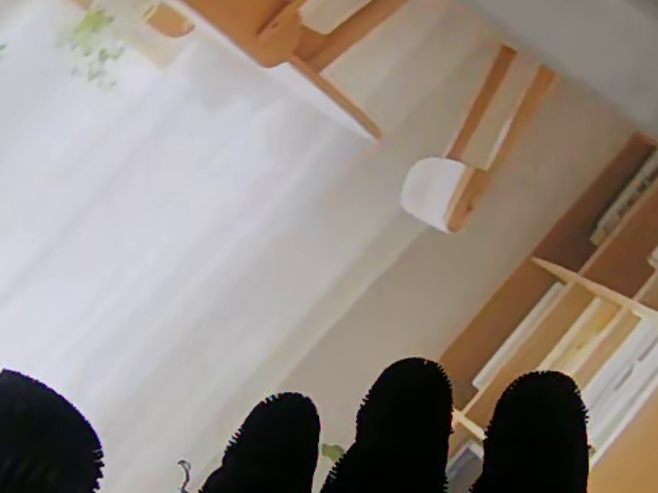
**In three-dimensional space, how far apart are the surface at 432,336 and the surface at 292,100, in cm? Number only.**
20.0

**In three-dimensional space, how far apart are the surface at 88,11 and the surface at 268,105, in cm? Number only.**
17.1

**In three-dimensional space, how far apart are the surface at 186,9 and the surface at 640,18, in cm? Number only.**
35.1

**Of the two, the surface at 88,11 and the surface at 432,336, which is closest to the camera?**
surface at 432,336

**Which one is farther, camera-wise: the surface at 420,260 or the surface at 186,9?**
surface at 186,9

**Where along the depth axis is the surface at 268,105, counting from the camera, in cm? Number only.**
52.8

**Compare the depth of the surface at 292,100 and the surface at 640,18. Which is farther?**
surface at 292,100

